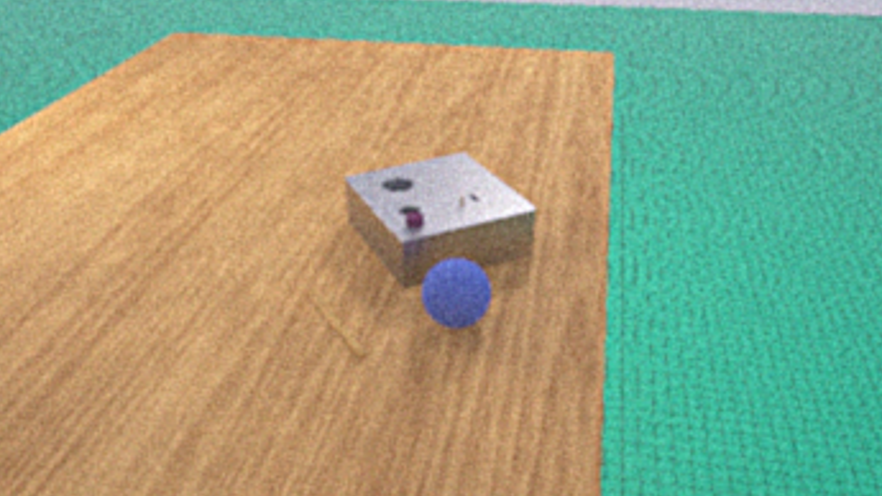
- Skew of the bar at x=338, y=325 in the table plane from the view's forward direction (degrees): 30
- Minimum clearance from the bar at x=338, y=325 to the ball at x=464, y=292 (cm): 5.9
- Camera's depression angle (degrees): 30
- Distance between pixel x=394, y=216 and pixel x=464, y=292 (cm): 13.4
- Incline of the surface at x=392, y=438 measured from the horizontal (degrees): 0
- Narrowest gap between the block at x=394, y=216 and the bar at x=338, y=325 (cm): 6.9
